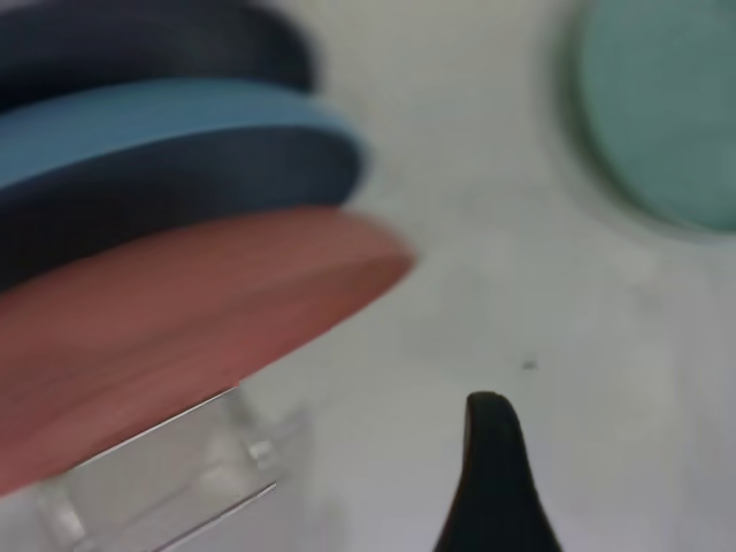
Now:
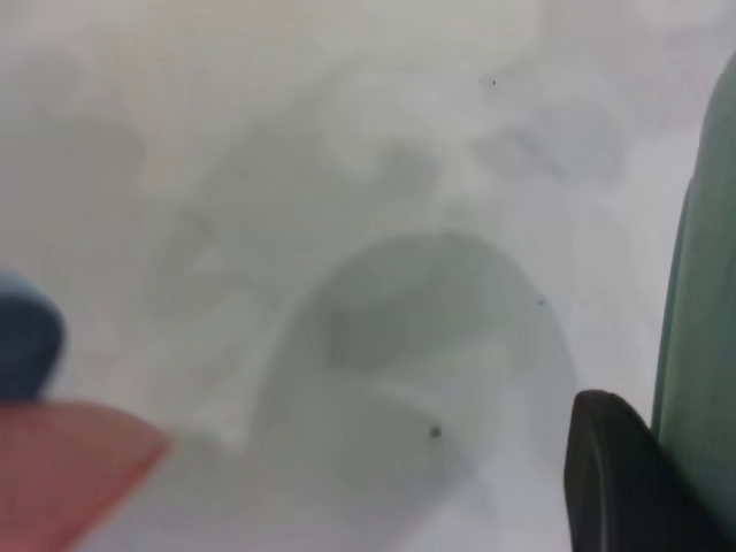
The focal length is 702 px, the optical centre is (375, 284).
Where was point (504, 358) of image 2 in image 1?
[596, 329]
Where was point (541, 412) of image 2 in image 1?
[617, 378]
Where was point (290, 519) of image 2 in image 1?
[416, 403]
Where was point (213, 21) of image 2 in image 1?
[426, 27]
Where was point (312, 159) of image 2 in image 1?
[478, 144]
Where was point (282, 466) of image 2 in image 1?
[417, 364]
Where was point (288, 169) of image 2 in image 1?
[459, 148]
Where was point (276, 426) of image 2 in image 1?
[417, 334]
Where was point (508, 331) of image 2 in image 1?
[603, 310]
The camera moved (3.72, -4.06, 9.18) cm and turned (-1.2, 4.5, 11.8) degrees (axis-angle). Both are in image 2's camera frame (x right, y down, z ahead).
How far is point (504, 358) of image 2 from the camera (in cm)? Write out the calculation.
Same point in image 1: (596, 329)
Lens distortion: small
Corrected for the turn = (596, 329) rotated by (1.2, -4.5, -11.8) degrees = (540, 274)
Disparity in y = 274 − 358 = -84 px
Pixels from centre = 274 − 284 = -10 px
Depth = (focal length × move down − pixels from centre × move ahead) / disparity = (702 × (-4.06) − (-10) × 9.18) / (-84) = (-2850.12 − (-91.8)) / (-84) = -2758.32 / (-84) = 32.8 cm
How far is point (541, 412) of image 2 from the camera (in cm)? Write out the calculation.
Same point in image 1: (617, 378)
Lens distortion: small
Corrected for the turn = (617, 378) rotated by (1.2, -4.5, -11.8) degrees = (569, 317)
Disparity in y = 317 − 412 = -95 px
Pixels from centre = 317 − 284 = 33 px
Depth = (focal length × move down − pixels from centre × move ahead) / disparity = (702 × (-4.06) − 33 × 9.18) / (-95) = (-2850.12 − 302.94) / (-95) = -3153.06 / (-95) = 33.2 cm
